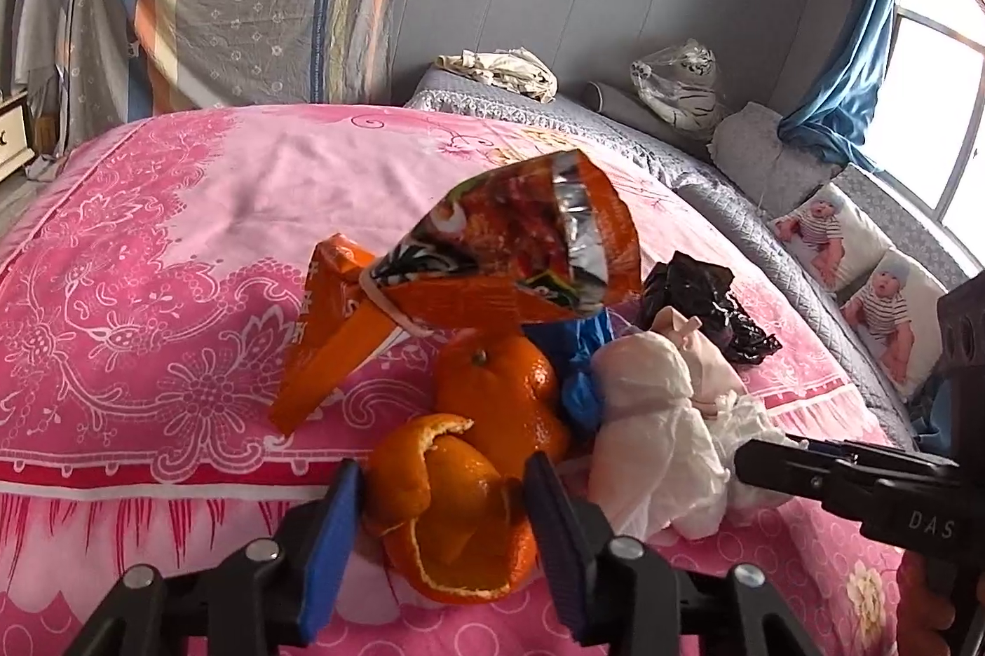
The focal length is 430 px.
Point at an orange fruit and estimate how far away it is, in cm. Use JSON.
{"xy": [495, 380], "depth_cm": 14.5}
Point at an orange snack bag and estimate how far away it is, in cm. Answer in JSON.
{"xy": [530, 240], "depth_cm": 10.4}
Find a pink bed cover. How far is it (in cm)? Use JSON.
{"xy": [82, 430], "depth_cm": 11.9}
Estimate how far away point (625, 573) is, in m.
0.068
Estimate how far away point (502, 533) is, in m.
0.114
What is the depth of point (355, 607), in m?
0.109
